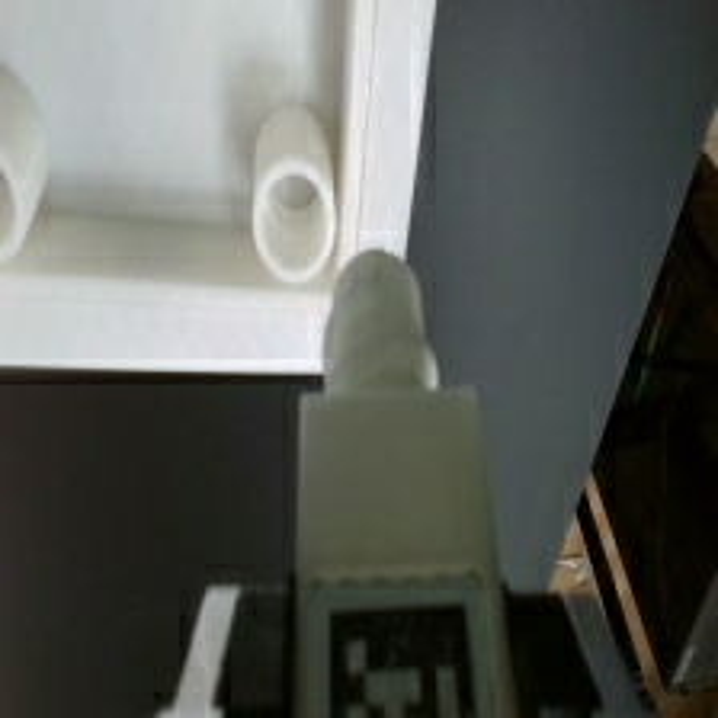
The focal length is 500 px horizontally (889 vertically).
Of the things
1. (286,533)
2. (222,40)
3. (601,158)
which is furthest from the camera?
(286,533)

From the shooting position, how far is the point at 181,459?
0.924 feet

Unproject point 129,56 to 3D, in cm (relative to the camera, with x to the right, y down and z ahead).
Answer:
(-9.1, -6.5, 19.7)

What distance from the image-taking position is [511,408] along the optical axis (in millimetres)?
296

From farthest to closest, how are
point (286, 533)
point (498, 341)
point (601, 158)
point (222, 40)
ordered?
point (286, 533)
point (498, 341)
point (601, 158)
point (222, 40)

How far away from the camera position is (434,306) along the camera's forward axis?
0.262 metres

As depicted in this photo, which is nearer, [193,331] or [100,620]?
[193,331]

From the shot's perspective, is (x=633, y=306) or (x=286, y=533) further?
(x=286, y=533)

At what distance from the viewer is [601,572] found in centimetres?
76.4

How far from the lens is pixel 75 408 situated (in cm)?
26.0

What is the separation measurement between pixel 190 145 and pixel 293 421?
104mm

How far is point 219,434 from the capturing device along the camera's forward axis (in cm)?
27.8

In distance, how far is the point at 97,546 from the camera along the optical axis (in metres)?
0.299

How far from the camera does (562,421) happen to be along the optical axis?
30.5cm

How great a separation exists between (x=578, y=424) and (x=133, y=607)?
28.5 centimetres

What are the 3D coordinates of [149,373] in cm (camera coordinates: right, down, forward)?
(-10.9, 0.6, 25.8)

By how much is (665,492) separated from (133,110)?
4.465 feet

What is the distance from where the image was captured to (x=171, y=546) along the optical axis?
30.6cm

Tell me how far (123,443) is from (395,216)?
0.168 metres

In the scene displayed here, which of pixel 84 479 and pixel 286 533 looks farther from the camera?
pixel 286 533

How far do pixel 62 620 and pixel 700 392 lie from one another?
134.7cm

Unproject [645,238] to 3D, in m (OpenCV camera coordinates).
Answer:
(0.146, -0.033, 0.263)

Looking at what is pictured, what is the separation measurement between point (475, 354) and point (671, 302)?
1.099 metres
